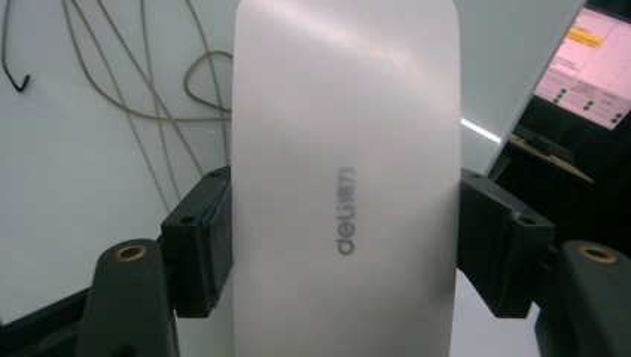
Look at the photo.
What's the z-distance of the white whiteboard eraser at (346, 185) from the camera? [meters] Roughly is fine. approximately 0.09 meters
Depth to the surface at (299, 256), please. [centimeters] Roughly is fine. approximately 9 centimeters
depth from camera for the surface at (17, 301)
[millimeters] approximately 137 millimeters
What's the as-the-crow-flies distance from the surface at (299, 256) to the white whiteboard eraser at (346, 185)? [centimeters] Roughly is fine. approximately 2 centimeters
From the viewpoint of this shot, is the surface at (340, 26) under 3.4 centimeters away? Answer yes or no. no
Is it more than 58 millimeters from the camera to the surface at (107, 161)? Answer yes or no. yes
